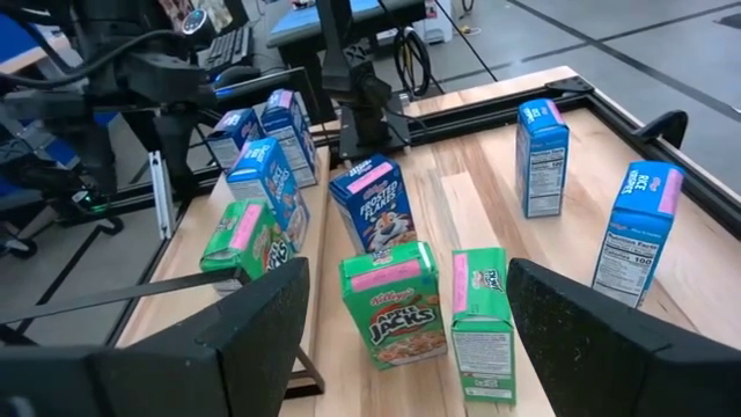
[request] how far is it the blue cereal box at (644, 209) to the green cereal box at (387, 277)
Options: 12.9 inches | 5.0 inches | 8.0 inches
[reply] 8.0 inches
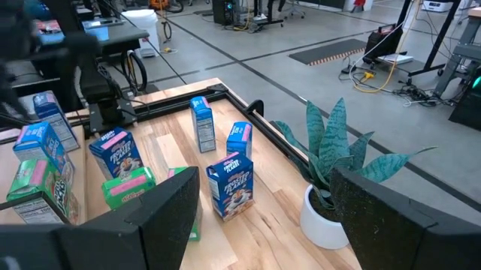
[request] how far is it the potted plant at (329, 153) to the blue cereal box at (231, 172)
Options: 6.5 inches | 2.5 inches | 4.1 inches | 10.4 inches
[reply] 6.5 inches
